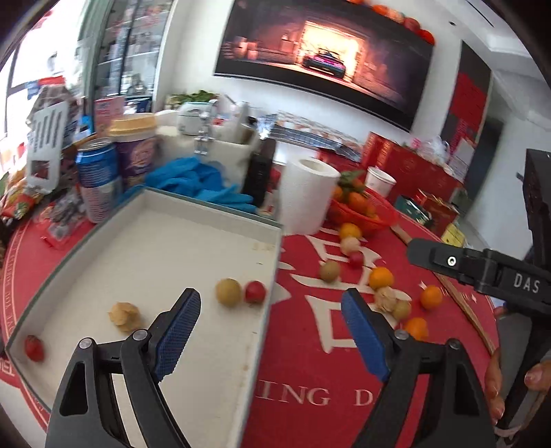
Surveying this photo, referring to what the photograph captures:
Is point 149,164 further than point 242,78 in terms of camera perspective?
No

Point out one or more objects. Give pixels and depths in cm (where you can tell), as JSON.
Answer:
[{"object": "red tomato", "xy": [33, 348]}, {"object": "husked fruit", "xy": [124, 316], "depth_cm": 12.9}, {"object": "can", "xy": [98, 179], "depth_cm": 19.2}, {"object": "brown round fruit", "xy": [227, 291], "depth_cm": 18.1}]

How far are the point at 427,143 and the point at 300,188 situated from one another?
1720 mm

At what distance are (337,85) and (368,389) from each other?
195.0cm

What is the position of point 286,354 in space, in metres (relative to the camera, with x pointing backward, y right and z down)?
(-0.168, 0.014, 0.107)

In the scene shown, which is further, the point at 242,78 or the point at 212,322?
the point at 242,78

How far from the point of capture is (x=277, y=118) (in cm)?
144.4

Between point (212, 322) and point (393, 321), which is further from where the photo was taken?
point (393, 321)

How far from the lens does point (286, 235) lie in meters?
0.308

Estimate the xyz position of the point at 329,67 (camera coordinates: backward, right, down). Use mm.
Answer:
(-1297, 494, -1401)

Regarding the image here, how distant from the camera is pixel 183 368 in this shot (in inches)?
5.30

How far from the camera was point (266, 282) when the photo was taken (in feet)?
0.747

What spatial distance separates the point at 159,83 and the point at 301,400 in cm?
213.0

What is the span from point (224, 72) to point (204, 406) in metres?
2.013

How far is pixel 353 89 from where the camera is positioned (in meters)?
1.393

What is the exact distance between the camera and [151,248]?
22.3 centimetres

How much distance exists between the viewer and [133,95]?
1.362 meters

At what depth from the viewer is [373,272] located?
0.814 feet
